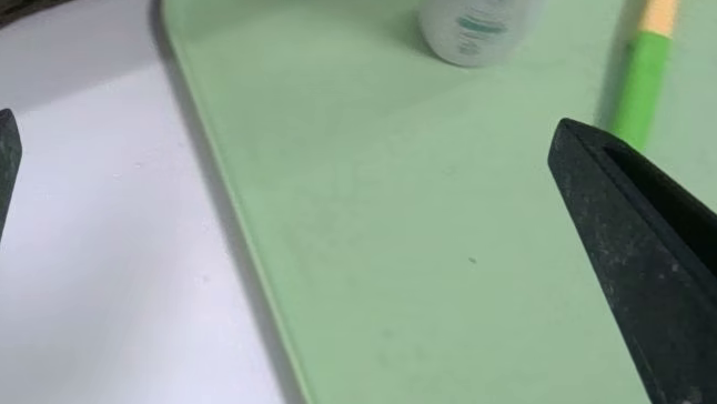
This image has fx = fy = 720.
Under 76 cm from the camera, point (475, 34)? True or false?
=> true
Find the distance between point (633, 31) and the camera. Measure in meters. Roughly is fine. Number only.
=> 0.36
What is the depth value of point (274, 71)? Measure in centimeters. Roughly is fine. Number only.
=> 33
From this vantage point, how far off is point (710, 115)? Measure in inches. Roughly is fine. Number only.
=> 14
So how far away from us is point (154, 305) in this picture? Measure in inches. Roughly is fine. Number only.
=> 12
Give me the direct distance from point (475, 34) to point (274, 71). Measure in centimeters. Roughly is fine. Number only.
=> 9
